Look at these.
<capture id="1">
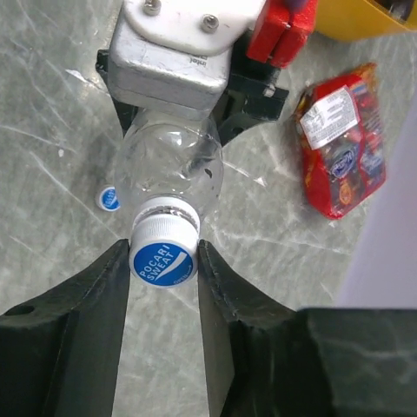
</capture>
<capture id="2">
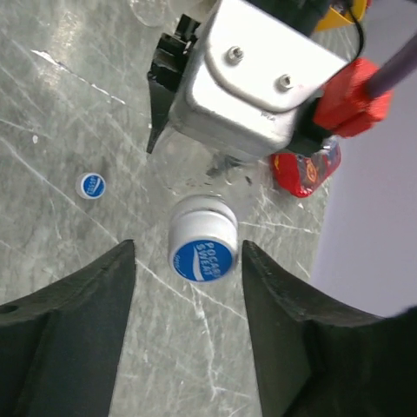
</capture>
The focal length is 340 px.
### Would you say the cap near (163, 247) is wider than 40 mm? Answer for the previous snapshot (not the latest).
no

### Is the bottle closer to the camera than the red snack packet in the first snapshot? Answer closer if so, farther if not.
closer

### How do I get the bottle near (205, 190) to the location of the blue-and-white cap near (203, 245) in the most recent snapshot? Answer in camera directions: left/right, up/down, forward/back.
1 mm to the left, 23 mm down, 19 mm back

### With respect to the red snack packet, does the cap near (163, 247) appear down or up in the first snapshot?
down

